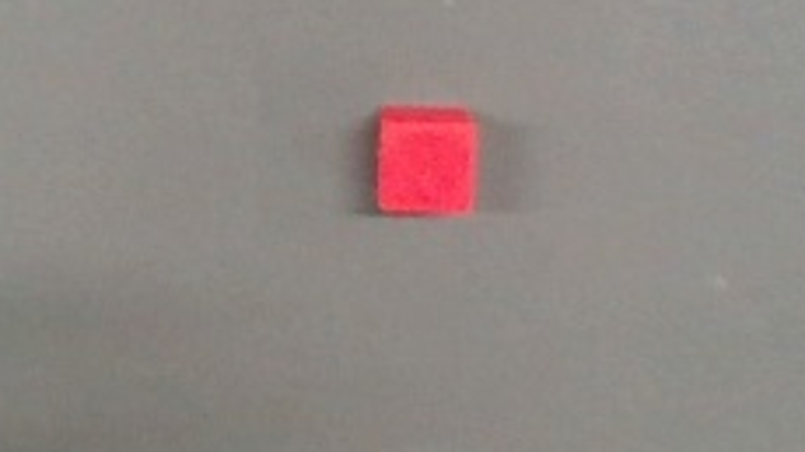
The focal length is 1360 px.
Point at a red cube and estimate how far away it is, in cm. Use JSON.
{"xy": [432, 145], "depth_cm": 52.3}
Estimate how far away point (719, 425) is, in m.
0.58
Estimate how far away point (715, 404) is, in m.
0.58
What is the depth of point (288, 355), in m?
0.58
